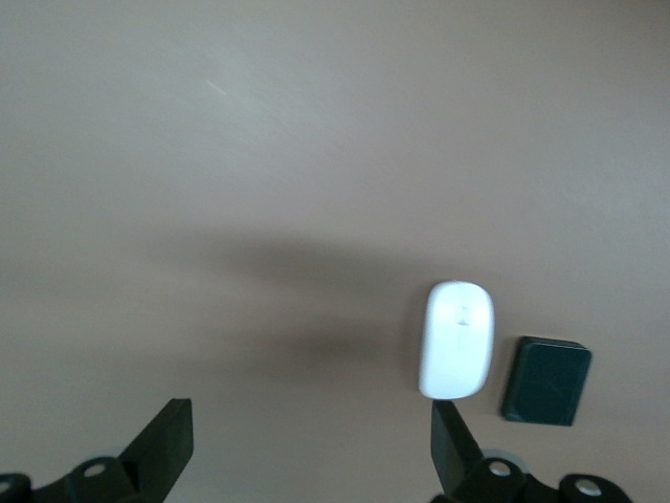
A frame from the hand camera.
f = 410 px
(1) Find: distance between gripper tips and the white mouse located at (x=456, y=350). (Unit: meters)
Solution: 0.228 m.
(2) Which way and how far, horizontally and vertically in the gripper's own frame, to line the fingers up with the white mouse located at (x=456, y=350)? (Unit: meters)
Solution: Right: 0.115 m and down: 0.039 m.
